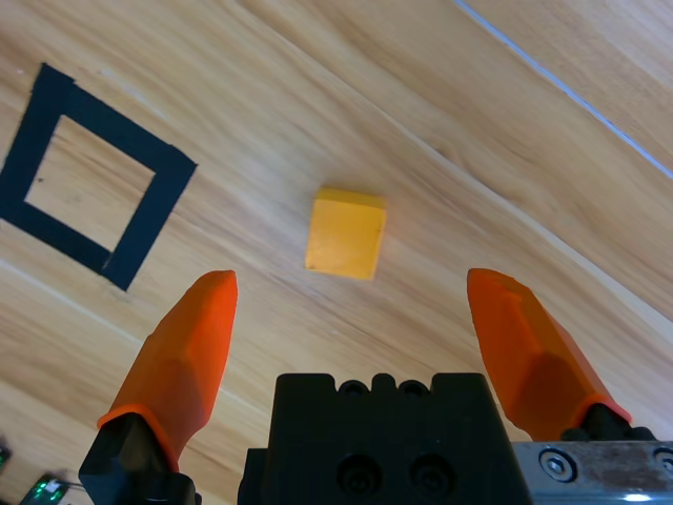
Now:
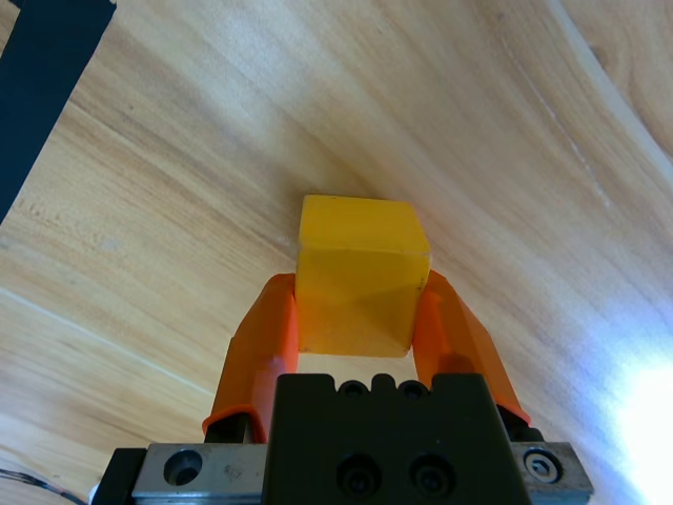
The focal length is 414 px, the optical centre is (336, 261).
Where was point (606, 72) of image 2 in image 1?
[448, 159]
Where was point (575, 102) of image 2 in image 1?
[438, 177]
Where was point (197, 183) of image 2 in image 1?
[237, 249]
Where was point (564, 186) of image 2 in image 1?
[450, 224]
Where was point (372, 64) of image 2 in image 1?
[323, 173]
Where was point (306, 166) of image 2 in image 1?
[297, 232]
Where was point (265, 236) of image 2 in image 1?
[278, 277]
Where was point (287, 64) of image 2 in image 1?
[280, 179]
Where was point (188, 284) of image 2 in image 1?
[234, 316]
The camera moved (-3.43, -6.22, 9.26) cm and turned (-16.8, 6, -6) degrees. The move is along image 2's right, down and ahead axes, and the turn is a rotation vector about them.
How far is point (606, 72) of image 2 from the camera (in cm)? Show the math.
Match in image 1: (448, 159)
Lens distortion: small
Without the rotation = (448, 159) rotated by (16.8, -6, 6) degrees = (431, 33)
Disparity in x = 431 − 606 = -175 px
Pixels from centre = 431 − 336 = 95 px
Depth = (focal length × move right − pixels from centre × move ahead) ÷ disparity = (414 × (-3.43) − 95 × 9.26) ÷ (-175) = (-1420.02 − 879.7) ÷ (-175) = -2299.72 ÷ (-175) = 13.1 cm
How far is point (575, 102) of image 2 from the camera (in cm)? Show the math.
Match in image 1: (438, 177)
Lens distortion: small
Without the rotation = (438, 177) rotated by (16.8, -6, 6) degrees = (417, 53)
Disparity in x = 417 − 575 = -158 px
Pixels from centre = 417 − 336 = 81 px
Depth = (focal length × move right − pixels from centre × move ahead) ÷ disparity = (414 × (-3.43) − 81 × 9.26) ÷ (-158) = (-1420.02 − 750.06) ÷ (-158) = -2170.08 ÷ (-158) = 13.7 cm
